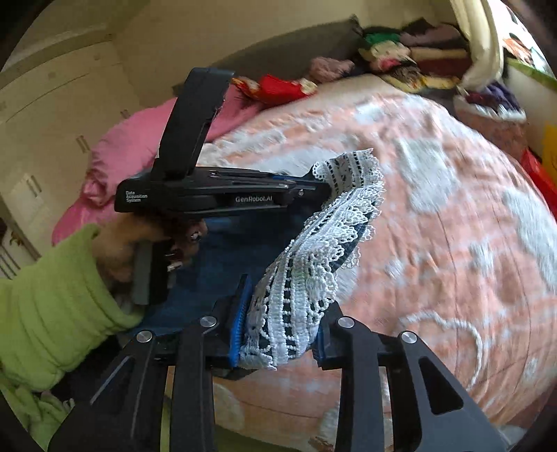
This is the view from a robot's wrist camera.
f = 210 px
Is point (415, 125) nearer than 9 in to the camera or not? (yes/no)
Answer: No
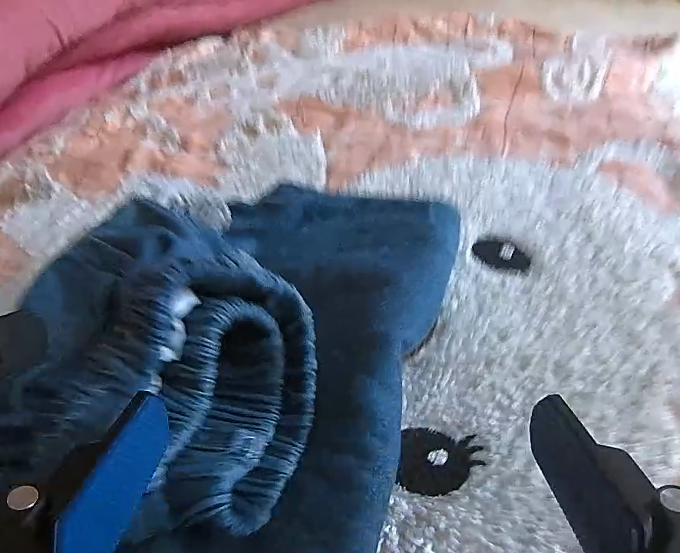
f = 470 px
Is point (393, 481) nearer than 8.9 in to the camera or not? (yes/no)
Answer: Yes
